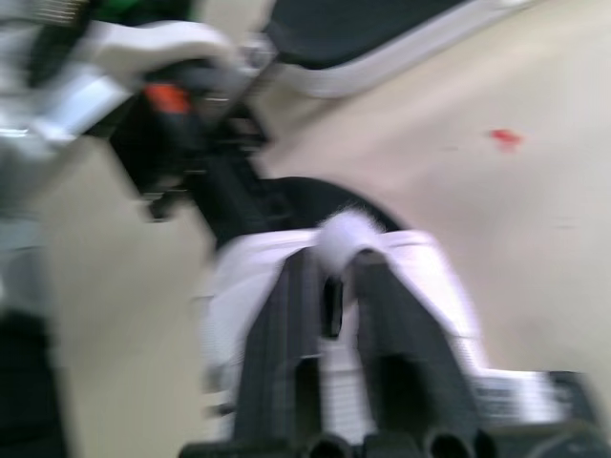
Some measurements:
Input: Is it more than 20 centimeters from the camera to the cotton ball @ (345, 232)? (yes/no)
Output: No
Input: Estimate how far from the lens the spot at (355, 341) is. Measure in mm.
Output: Roughly 74 millimeters.
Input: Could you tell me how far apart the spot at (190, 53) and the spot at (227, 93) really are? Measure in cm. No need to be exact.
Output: About 2 centimeters, straight-line.
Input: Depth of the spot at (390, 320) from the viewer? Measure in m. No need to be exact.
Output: The spot at (390, 320) sits about 0.07 meters away.
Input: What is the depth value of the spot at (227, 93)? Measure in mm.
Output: It's 150 millimeters away.
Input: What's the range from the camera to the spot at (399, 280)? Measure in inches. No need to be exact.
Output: 3 inches.
